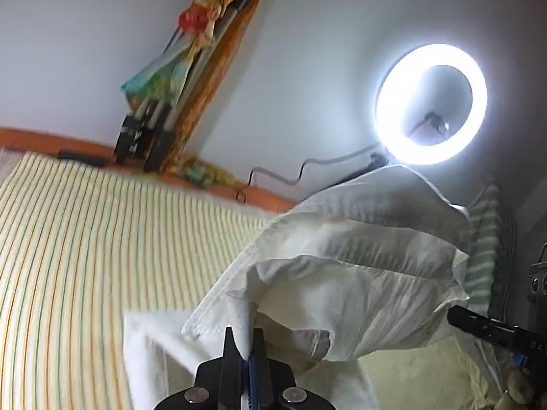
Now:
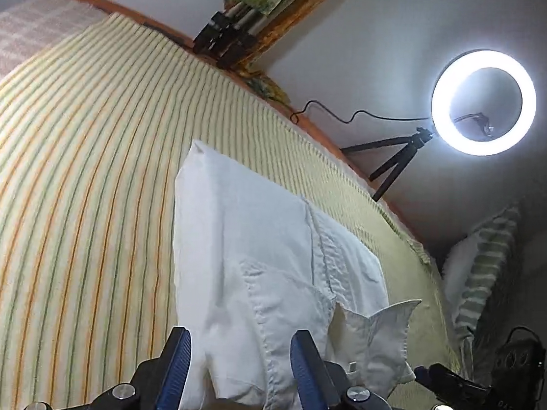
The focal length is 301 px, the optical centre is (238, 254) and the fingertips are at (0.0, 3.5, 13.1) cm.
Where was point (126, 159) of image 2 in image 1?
[71, 349]
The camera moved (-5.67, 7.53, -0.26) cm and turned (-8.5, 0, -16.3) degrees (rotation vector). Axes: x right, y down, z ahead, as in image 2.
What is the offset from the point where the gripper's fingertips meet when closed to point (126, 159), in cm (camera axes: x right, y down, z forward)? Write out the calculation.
Same point in image 1: (71, 349)
Lens distortion: too large to triangulate
Depth ≈ 20.8 cm
Right of the camera ≈ -8.5 cm
Down from the camera ≈ -7.2 cm
From the fingertips = (right, down, depth) − fingertips = (-8.5, -7.2, 20.8) − (0.0, 3.5, 13.1) = (-8.5, -10.7, 7.7) cm
Would the fingertips close on that exact spot? no
